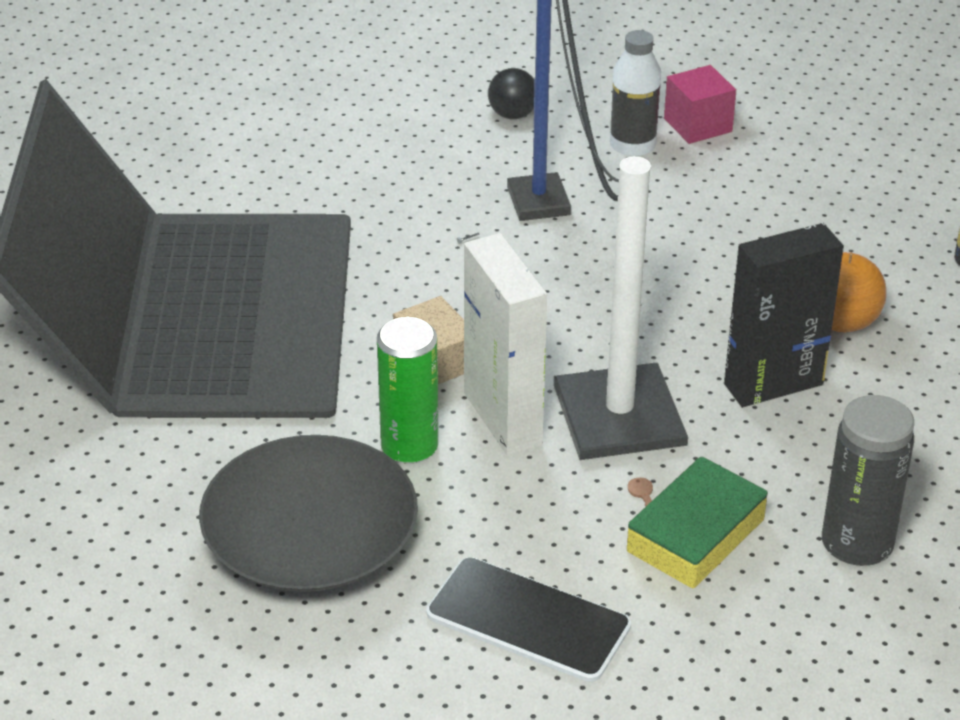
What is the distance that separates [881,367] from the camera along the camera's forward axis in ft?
6.497

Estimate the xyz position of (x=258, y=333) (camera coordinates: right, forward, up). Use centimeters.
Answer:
(-21.3, 199.7, 2.6)

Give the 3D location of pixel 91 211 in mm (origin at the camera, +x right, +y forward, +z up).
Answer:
(-378, 2017, 145)

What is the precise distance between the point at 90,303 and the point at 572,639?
0.577m

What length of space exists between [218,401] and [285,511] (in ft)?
0.506

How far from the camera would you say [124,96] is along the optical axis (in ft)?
7.647

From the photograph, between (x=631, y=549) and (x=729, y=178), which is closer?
(x=631, y=549)

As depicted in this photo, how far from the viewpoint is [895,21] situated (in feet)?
8.068

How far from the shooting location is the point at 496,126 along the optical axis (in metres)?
2.288

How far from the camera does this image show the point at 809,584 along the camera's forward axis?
5.789 ft

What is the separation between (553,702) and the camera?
166.5cm

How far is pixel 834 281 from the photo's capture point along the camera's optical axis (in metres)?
1.876

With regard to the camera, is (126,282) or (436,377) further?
(126,282)

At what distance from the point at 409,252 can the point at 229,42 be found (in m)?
0.457

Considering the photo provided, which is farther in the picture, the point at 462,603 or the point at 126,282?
the point at 126,282

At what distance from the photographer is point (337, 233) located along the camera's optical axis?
6.950 feet

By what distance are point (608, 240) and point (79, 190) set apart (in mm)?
536
